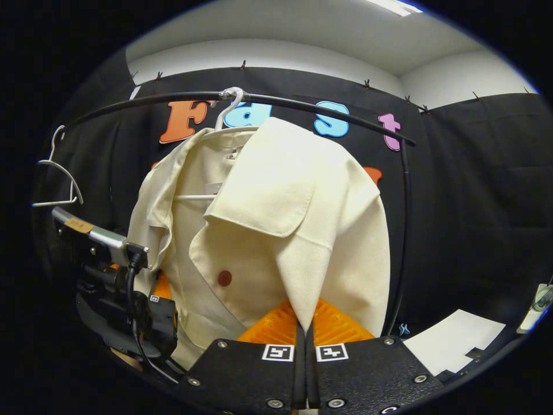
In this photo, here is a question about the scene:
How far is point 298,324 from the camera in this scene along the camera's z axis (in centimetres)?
9.0

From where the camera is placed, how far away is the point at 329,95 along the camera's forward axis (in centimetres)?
83.3

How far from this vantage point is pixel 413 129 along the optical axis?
2.954 ft

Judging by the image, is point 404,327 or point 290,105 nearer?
point 290,105

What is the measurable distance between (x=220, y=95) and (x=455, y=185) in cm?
132.2

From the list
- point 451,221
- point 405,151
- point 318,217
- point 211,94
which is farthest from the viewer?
point 451,221

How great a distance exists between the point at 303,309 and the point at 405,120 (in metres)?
1.40

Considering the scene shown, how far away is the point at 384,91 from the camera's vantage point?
0.89m

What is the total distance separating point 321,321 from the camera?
90 mm

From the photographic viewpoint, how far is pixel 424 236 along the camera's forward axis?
865 mm

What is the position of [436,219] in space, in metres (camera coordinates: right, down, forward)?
(1.038, 0.082, 0.867)

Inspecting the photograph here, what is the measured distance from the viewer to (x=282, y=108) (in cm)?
79.8

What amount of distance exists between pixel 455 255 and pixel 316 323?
1.26 meters

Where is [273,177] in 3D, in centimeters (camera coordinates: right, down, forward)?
(-0.2, -2.6, 13.7)

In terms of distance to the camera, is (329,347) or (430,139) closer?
(329,347)

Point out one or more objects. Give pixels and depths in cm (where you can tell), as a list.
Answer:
- cream collared fabric jacket (278,231)
- red button (224,278)
- curved black rail (300,106): 28.3 cm

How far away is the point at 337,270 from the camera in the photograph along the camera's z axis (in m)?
0.15

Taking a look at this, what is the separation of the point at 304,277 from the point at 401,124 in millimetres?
1293
